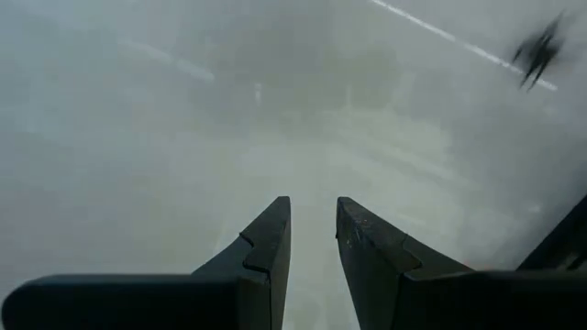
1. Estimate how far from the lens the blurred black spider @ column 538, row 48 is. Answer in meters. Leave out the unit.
0.158
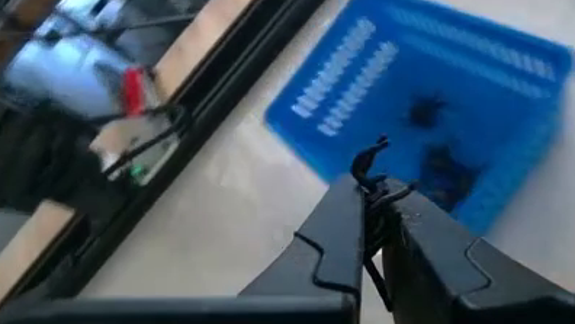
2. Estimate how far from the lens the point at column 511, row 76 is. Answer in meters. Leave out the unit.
0.239
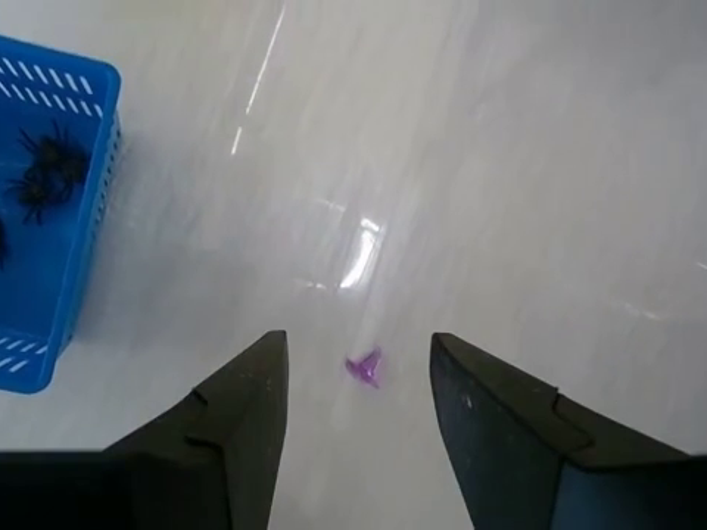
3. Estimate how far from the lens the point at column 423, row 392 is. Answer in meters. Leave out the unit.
0.294
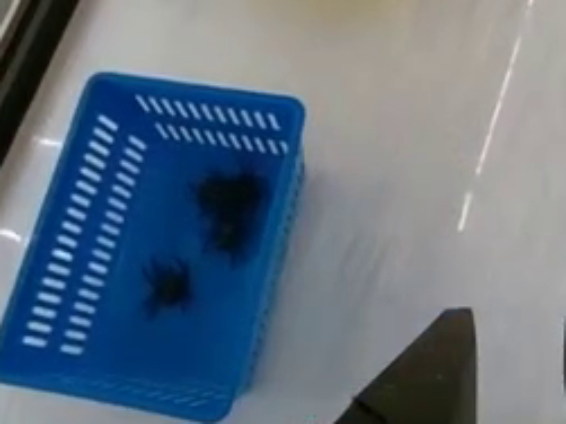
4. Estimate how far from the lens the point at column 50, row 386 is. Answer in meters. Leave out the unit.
0.347
